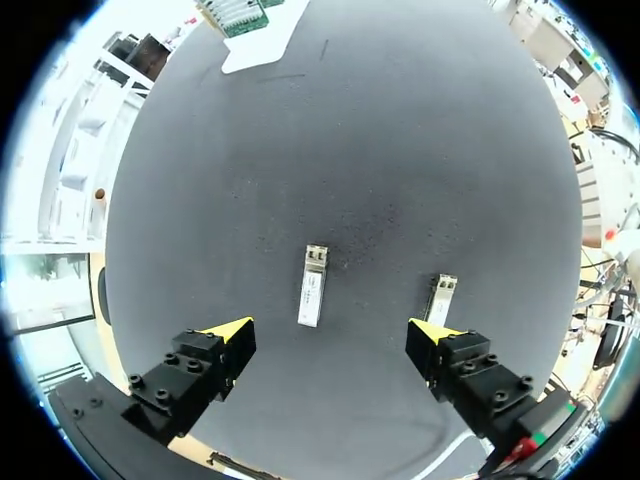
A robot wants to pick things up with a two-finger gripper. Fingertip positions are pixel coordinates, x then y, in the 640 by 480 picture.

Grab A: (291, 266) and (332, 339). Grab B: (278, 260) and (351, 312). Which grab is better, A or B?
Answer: B

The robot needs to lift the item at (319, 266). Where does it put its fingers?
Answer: [[289, 281], [340, 290]]

